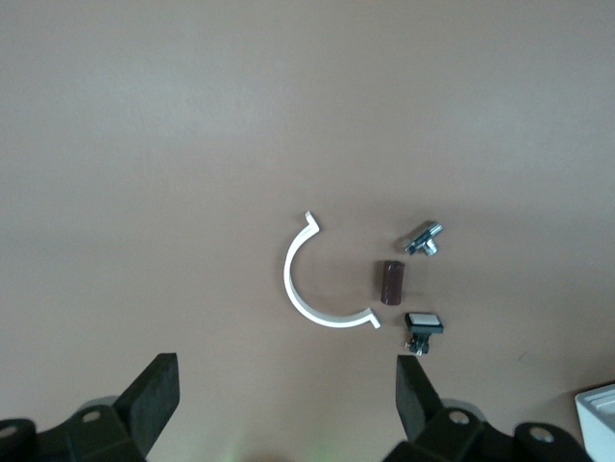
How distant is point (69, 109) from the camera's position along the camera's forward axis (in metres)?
0.50

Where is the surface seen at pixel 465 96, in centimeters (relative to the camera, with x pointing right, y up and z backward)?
(21.1, 18.8, -50.3)

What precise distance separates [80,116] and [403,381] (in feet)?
1.80

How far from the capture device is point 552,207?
21.15 inches

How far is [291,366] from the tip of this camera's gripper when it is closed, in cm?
45.0

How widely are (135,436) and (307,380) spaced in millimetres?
511

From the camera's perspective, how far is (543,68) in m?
0.50

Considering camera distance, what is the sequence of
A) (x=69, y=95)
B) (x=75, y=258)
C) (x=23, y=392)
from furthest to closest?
(x=23, y=392), (x=75, y=258), (x=69, y=95)

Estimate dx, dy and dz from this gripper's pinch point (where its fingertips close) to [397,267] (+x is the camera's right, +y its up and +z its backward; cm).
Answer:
(13.5, 1.7, -37.0)

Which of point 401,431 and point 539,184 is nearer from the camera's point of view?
point 539,184

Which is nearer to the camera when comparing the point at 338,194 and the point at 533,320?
the point at 338,194

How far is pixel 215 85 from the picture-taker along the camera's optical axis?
498mm

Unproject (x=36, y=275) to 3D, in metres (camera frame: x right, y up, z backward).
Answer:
(-0.411, -0.061, -0.555)

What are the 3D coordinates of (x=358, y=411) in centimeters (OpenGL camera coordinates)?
(7.9, -28.9, -60.8)

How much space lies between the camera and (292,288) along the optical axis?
55.1 centimetres

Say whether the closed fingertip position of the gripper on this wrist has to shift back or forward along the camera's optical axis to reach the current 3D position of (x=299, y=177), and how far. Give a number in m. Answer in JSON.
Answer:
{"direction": "forward", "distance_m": 0.361}

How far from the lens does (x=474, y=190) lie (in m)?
0.53

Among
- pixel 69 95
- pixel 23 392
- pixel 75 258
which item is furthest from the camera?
pixel 23 392

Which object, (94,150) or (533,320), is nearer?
(94,150)

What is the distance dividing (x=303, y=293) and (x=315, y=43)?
1.139 feet

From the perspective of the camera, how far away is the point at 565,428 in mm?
619

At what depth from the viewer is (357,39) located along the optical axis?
1.596 feet

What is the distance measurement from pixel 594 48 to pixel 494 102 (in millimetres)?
142

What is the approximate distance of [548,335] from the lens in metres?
0.58

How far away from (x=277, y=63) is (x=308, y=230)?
0.23 m

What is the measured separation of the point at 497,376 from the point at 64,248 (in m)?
0.70

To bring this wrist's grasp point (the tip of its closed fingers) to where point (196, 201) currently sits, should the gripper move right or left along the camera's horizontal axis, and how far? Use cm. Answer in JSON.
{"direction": "left", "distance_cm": 15.3}
